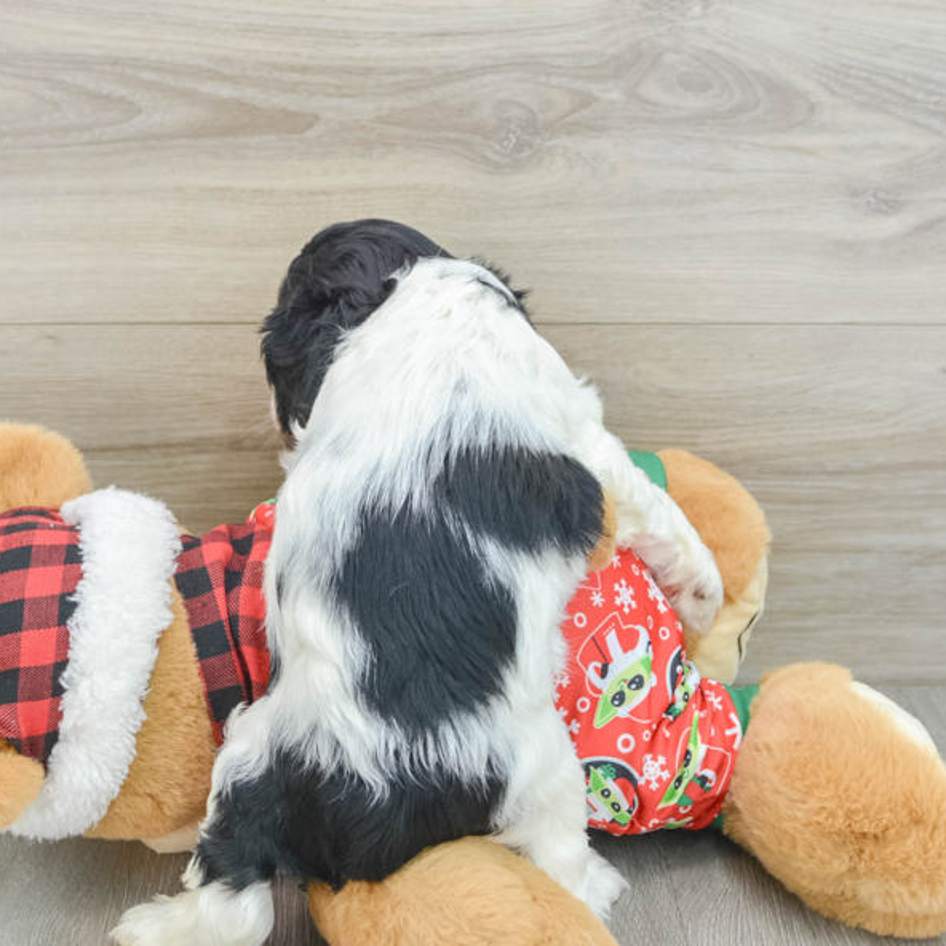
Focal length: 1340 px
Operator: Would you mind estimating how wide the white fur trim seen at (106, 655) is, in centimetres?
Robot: 3.4 cm.
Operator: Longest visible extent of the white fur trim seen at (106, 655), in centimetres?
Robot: 14.0 cm.
